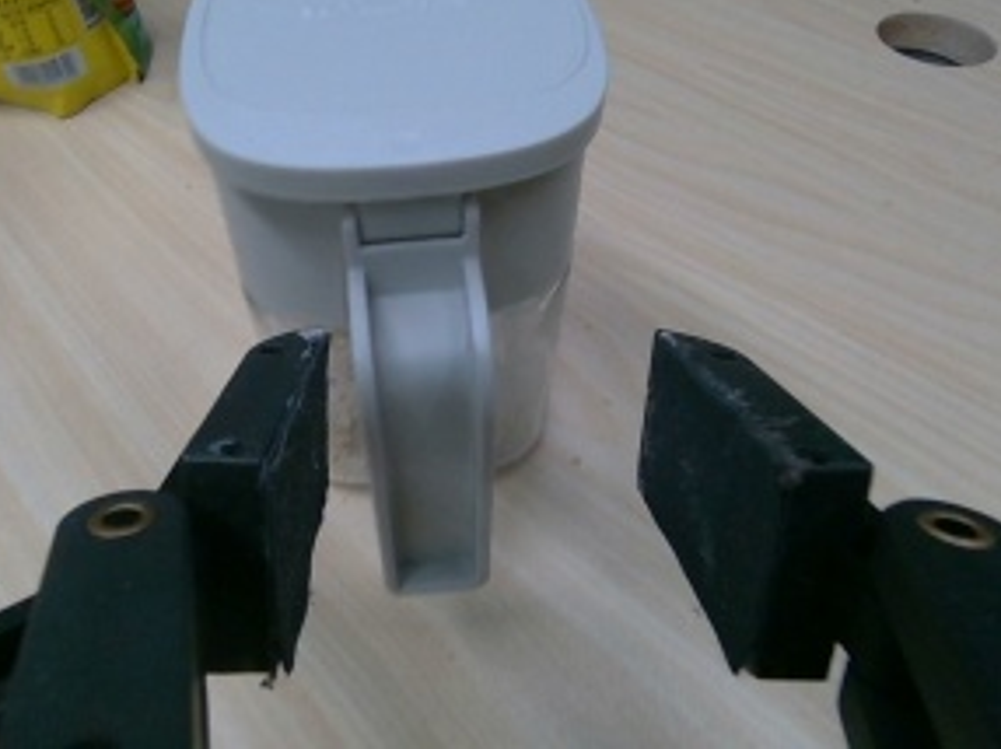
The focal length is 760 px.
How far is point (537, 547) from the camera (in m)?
0.192
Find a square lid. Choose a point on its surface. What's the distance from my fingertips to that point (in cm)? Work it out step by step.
Where the fingertips would meet: pixel (472, 373), depth ≈ 11.2 cm
Square lid: pixel (393, 64), depth ≈ 13.8 cm
Forward = object depth - fingertip depth = 13.8 - 11.2 = 2.6 cm
Right of the fingertips ≈ -1.2 cm
Down from the fingertips ≈ -5.4 cm
Distance = sqrt(forward^2 + right^2 + down^2) = sqrt(2.6^2 + (-1.2)^2 + (-5.4)^2) = 6.1 cm
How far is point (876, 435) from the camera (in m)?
0.210
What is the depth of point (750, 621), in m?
0.075
